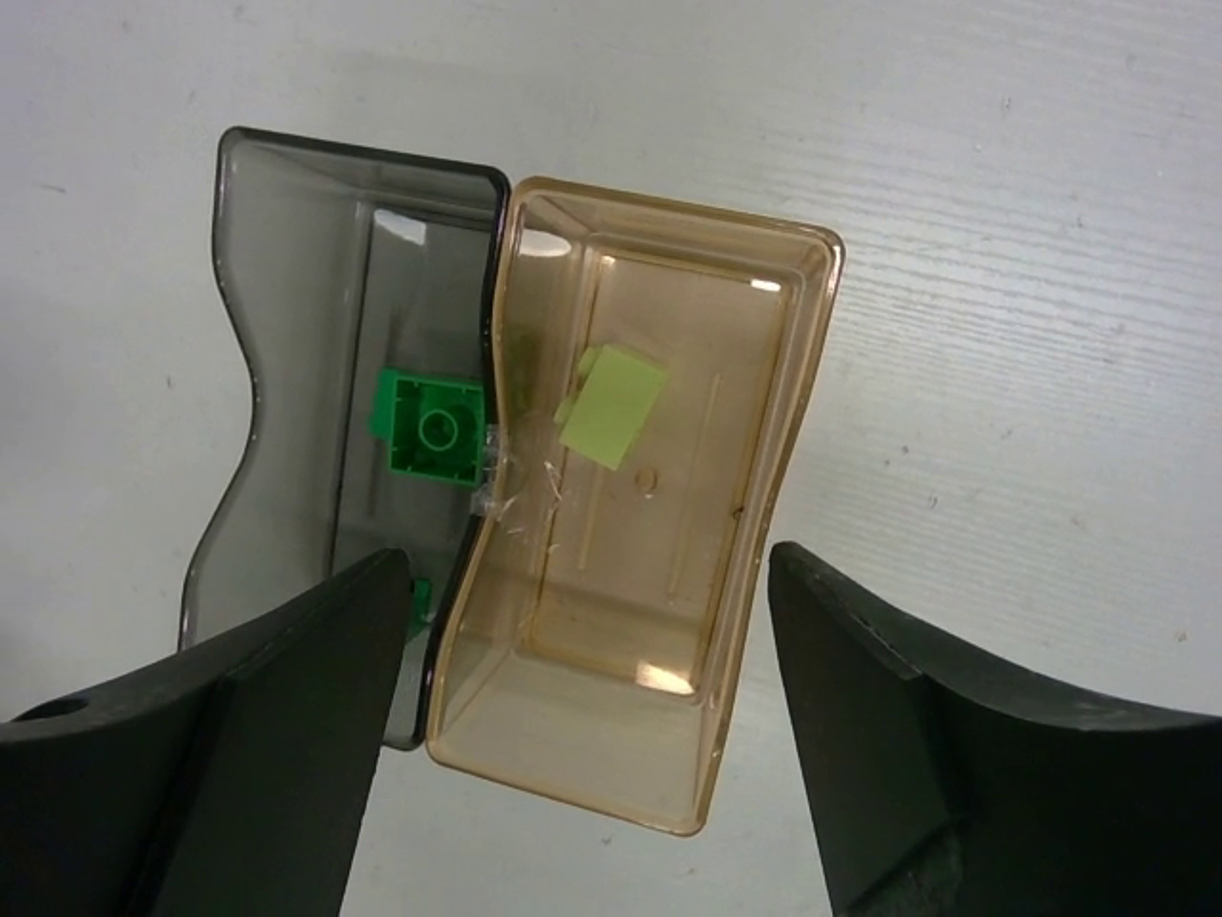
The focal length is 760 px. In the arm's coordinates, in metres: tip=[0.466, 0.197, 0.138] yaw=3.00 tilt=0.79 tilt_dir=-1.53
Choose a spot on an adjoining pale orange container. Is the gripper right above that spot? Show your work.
Adjoining pale orange container: at (592, 644)
Spot straight below the gripper: (658, 489)
Gap right in the picture ≈ -0.024 m
Gap up in the picture ≈ -0.056 m
Picture right, in the arm's axes = (cos(yaw), sin(yaw)) = (cos(3.00), sin(3.00)) = (-0.990, 0.141)
Picture up, in the arm's axes = (-sin(yaw), cos(yaw)) = (-0.141, -0.990)
Move = gap right · picture right + gap up · picture up = -0.024 · (-0.990, 0.141) + (-0.056) · (-0.141, -0.990) = (0.032, 0.052) m
Goal = tip + move = (0.466, 0.197) + (0.032, 0.052) = (0.498, 0.249) m
Distance to move = √(0.032² + 0.052²) = 0.061 m
Lined up (within 0.02 m)? 0.061 ≥ 0.02, so no
